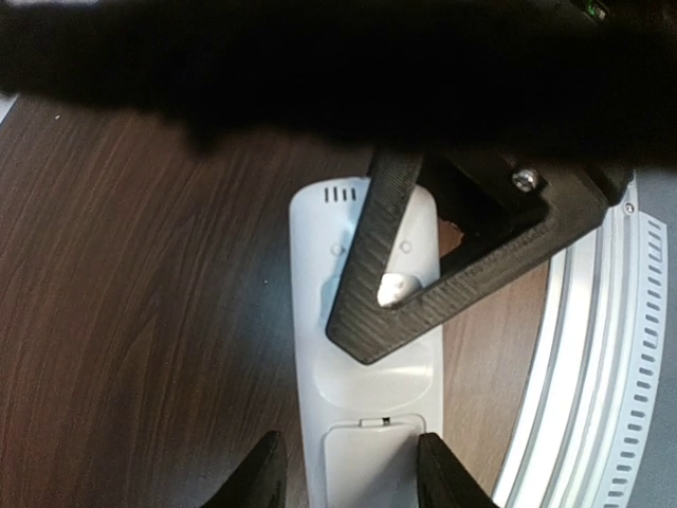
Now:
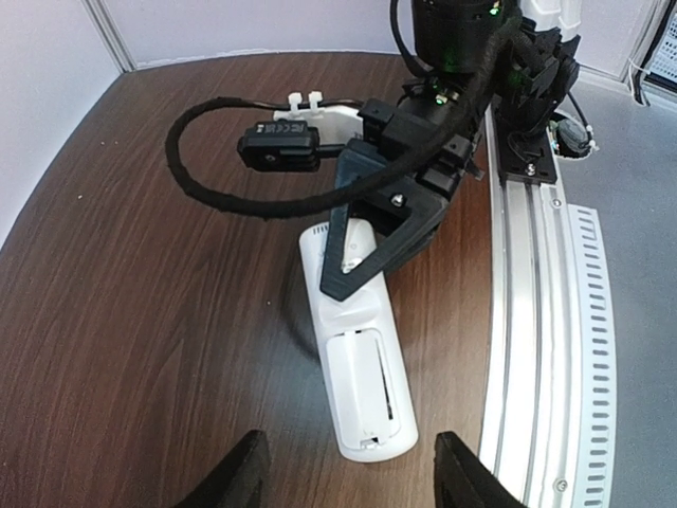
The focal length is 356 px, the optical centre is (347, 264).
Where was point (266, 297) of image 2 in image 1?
[263, 274]
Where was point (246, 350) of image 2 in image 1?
[233, 341]
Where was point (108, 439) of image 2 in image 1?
[70, 421]
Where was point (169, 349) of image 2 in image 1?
[140, 325]
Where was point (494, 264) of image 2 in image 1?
[552, 271]
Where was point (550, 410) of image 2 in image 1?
[577, 456]
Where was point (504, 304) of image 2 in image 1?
[555, 325]
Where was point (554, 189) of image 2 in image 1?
[629, 191]
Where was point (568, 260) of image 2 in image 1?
[631, 282]
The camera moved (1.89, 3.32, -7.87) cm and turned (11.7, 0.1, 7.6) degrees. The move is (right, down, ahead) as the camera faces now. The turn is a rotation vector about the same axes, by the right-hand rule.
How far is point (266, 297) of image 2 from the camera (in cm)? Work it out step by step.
In image 1: (263, 274)
Lens distortion: small
Corrected for the turn = (263, 274) rotated by (-11.7, -0.1, -7.6) degrees = (267, 360)
Parallax in y = 360 − 297 = 63 px
Pixels from centre = 360 − 264 = 96 px
Depth = (focal length × move down − pixels from centre × move ahead) ÷ parallax = (356 × 3.32 − 96 × (-7.87)) ÷ 63 = (1181.92 − (-755.52)) ÷ 63 = 1937.44 ÷ 63 = 30.8 cm
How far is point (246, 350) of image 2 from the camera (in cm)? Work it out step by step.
In image 1: (233, 341)
Lens distortion: small
Corrected for the turn = (233, 341) rotated by (-11.7, -0.1, -7.6) degrees = (241, 438)
Parallax in y = 438 − 350 = 88 px
Pixels from centre = 438 − 264 = 174 px
Depth = (focal length × move down − pixels from centre × move ahead) ÷ parallax = (356 × 3.32 − 174 × (-7.87)) ÷ 88 = (1181.92 − (-1369.38)) ÷ 88 = 2551.3 ÷ 88 = 29.0 cm
